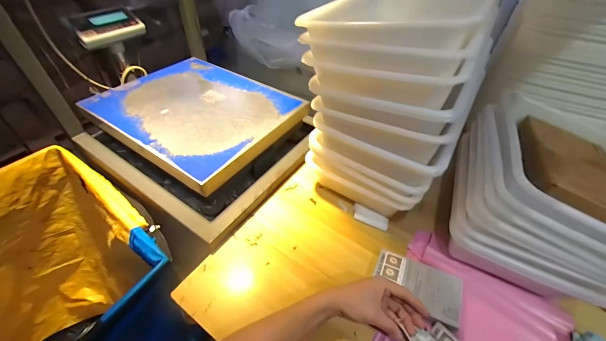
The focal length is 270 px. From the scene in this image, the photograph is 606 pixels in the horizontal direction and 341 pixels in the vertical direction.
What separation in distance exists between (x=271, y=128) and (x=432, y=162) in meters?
0.377

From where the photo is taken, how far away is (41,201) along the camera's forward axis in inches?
28.26

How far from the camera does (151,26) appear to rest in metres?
2.220

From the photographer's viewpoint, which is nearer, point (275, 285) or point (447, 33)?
point (447, 33)

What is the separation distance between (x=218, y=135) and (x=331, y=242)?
363 millimetres

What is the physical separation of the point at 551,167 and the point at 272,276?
542 millimetres

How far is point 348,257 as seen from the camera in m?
0.579

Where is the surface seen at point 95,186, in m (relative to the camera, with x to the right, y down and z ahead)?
(-0.507, 0.040, 0.651)

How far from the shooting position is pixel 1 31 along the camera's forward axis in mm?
544

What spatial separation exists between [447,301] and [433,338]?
0.258 ft

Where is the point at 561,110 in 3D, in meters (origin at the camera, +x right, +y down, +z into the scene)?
(0.605, -0.141, 0.624)

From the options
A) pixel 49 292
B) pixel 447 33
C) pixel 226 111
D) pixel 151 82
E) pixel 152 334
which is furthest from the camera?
pixel 49 292

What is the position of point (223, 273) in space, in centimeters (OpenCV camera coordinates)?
(-16.0, 20.7, 53.6)

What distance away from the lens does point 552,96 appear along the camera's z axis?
0.618 meters

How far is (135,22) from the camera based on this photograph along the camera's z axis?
0.805 metres

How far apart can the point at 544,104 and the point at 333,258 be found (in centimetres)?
61.3

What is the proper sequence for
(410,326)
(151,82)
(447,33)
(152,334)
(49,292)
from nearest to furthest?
1. (447,33)
2. (410,326)
3. (152,334)
4. (151,82)
5. (49,292)

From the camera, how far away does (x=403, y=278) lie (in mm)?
520

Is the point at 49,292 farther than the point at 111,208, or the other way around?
the point at 49,292

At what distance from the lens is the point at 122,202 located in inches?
26.37

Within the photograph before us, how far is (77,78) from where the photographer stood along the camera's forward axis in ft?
2.590

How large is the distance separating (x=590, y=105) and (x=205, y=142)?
87.5 cm
